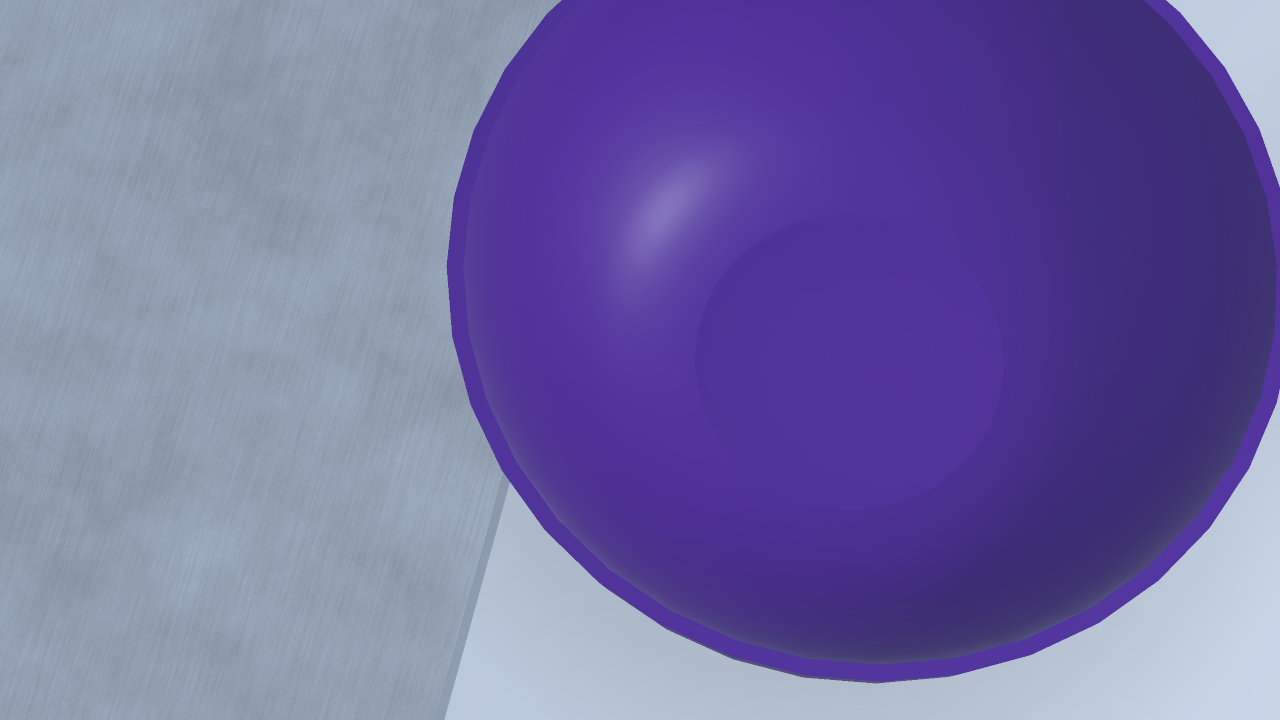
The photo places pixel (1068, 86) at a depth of 65.1cm.
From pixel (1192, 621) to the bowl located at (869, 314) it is 8.6cm.
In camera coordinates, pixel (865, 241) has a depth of 67.0cm.
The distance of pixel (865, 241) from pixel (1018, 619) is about 9.2cm.
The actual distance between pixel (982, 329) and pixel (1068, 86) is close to 5.1cm.
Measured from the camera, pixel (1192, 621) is 65.1cm away.
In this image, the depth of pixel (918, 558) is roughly 64.7cm.
